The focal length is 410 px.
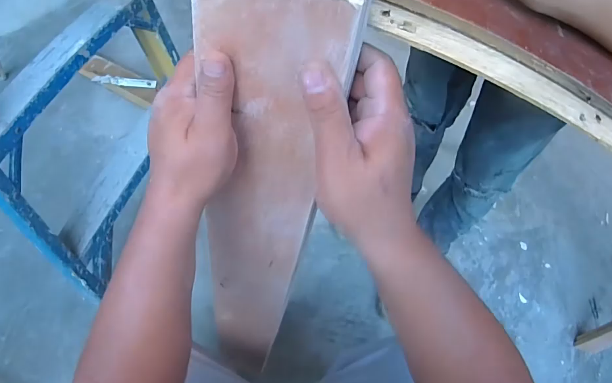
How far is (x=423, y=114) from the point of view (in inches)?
30.78

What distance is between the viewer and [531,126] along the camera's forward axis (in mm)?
574

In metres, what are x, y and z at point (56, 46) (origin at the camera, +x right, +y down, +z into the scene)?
(-0.426, -0.258, 0.572)

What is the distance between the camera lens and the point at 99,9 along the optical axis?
64.1cm

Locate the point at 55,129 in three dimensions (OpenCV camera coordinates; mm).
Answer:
(-812, -207, 1129)

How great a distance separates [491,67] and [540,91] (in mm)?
42

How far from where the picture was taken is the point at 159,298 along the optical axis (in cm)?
29.8

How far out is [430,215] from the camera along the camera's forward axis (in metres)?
0.892

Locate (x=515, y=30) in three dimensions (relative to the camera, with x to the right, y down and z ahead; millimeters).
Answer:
(142, -105, 226)

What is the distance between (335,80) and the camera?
0.228 metres

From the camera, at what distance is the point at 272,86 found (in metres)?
0.254

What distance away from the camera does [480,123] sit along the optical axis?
2.172ft

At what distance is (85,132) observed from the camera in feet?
3.632

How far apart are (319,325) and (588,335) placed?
925mm

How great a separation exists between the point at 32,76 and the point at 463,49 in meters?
0.627
